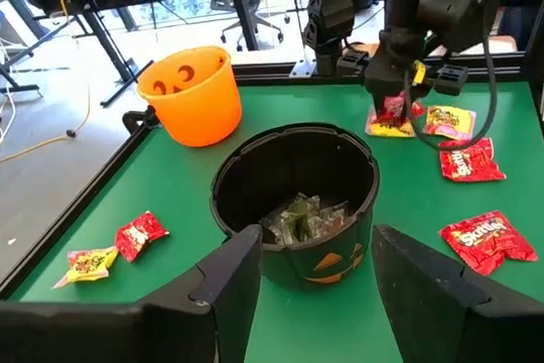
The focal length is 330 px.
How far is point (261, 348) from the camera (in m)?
0.35
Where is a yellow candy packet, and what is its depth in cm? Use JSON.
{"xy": [89, 262], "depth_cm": 47.0}
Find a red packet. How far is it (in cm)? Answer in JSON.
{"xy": [143, 231], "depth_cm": 49.9}
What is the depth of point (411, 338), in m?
0.08
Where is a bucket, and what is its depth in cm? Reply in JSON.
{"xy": [174, 76], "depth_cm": 65.3}
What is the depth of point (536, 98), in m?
0.52
